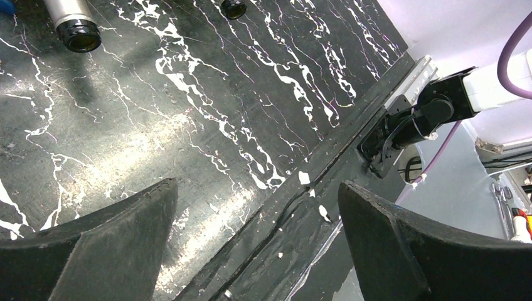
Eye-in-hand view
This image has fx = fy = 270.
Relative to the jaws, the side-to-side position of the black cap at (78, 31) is 13.5 cm to the left.
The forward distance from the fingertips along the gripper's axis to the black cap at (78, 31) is 11.7 cm.
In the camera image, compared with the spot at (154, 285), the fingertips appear higher.
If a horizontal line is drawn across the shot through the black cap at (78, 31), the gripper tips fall below it.
